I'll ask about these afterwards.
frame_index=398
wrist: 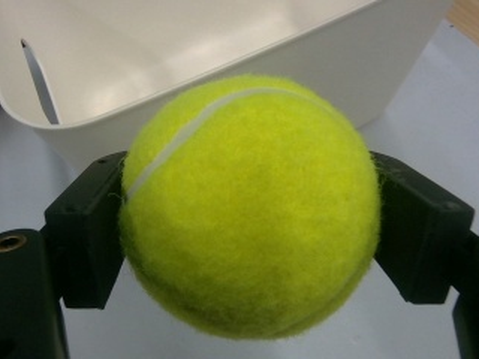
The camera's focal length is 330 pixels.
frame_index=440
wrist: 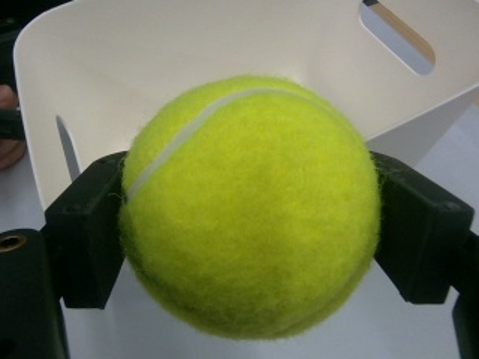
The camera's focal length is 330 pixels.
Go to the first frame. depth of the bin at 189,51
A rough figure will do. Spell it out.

thirteen inches

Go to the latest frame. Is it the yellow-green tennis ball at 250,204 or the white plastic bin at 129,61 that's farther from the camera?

the white plastic bin

